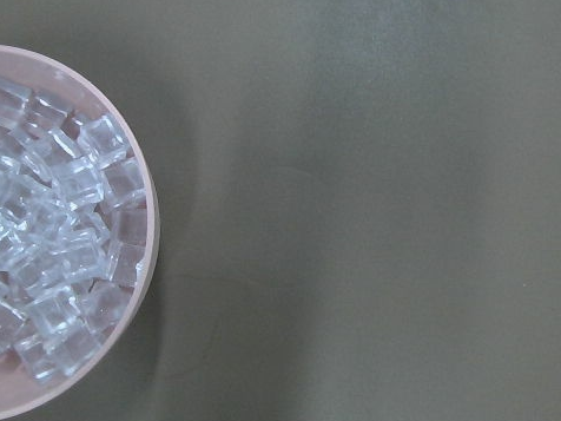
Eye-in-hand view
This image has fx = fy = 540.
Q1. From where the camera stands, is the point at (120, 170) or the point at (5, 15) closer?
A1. The point at (120, 170).

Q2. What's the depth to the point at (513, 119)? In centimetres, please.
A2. Roughly 37.6 cm.

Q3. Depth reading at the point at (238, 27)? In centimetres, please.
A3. Roughly 39.5 cm.

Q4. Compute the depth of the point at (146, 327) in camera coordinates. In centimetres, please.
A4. Roughly 37.6 cm.

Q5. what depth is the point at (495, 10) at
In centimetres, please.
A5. Roughly 38.5 cm.

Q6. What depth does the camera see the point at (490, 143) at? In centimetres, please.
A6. Roughly 37.5 cm.

